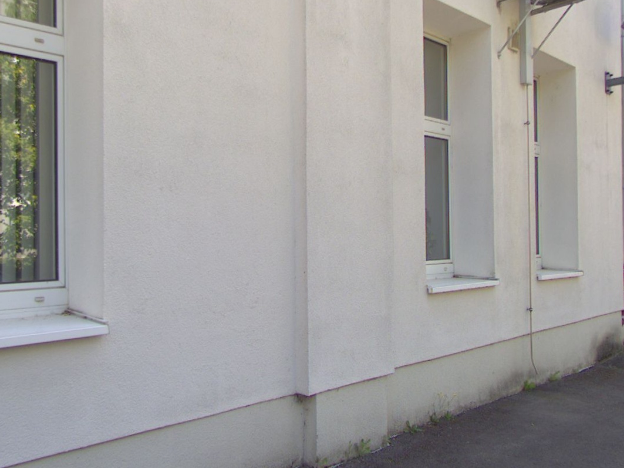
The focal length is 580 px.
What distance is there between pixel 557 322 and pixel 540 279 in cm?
63

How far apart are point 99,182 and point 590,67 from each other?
643 cm

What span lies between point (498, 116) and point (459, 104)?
376 millimetres

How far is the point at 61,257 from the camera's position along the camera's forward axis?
9.66ft

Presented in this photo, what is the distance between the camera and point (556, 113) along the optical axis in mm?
7306

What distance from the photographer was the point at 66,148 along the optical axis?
2.95 metres

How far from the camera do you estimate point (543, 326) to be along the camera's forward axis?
635cm

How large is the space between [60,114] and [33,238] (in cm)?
79

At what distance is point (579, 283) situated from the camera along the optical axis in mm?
7073

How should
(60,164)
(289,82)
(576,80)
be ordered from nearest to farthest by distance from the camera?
(60,164)
(289,82)
(576,80)

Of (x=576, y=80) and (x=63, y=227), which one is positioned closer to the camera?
(x=63, y=227)

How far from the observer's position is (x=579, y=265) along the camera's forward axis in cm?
719

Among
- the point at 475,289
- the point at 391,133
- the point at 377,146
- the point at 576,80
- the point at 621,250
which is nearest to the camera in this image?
the point at 377,146

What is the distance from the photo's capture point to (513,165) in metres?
5.90

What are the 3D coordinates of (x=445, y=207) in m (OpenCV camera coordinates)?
(1.27, -0.25, 5.92)

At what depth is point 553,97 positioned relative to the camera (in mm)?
7348

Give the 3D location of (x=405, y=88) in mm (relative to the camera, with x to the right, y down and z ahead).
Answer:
(691, -1063, 4593)

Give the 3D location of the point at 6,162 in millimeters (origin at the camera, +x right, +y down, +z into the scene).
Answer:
(-1775, -402, 3168)

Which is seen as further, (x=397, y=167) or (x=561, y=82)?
(x=561, y=82)

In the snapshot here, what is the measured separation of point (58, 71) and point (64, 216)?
75cm

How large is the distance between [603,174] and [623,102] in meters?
2.36

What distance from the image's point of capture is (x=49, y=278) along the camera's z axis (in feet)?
9.41
